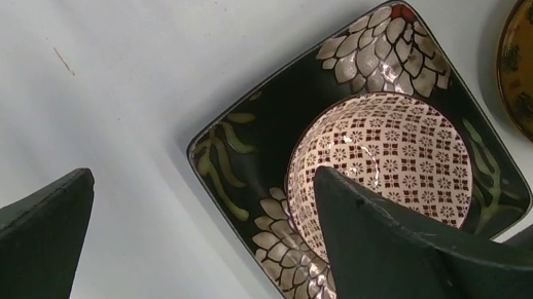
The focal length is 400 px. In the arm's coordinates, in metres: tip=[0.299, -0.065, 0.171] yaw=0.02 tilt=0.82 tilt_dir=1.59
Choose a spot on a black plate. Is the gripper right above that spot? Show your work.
Black plate: pixel (235, 159)
Spot straight below the gripper: (205, 143)
Offset right in the image ~ 0.022 m
Offset up in the image ~ -0.012 m
Image right, in the arm's axes = (cos(yaw), sin(yaw)) = (cos(0.02), sin(0.02)) = (1.000, 0.020)
Image up, in the arm's axes = (-sin(yaw), cos(yaw)) = (-0.020, 1.000)
Move = offset right * image right + offset up * image up = 0.022 * (1.000, 0.020) + (-0.012) * (-0.020, 1.000) = (0.022, -0.012) m
Target = tip + move = (0.299, -0.065) + (0.022, -0.012) = (0.321, -0.077) m
Distance to move = sqrt(0.022**2 + (-0.012)**2) = 0.025 m
Lined up (within 0.02 m)? 0.025 >= 0.02, so no
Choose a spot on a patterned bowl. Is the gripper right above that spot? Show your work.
Patterned bowl: pixel (384, 152)
Spot straight below the gripper: (205, 143)
Offset right in the image ~ 0.127 m
Offset up in the image ~ -0.008 m
Image right, in the arm's axes = (cos(yaw), sin(yaw)) = (cos(0.02), sin(0.02)) = (1.000, 0.020)
Image up, in the arm's axes = (-sin(yaw), cos(yaw)) = (-0.020, 1.000)
Move = offset right * image right + offset up * image up = 0.127 * (1.000, 0.020) + (-0.008) * (-0.020, 1.000) = (0.127, -0.005) m
Target = tip + move = (0.299, -0.065) + (0.127, -0.005) = (0.426, -0.070) m
Distance to move = sqrt(0.127**2 + (-0.005)**2) = 0.127 m
Lined up (within 0.02 m)? 0.127 >= 0.02, so no
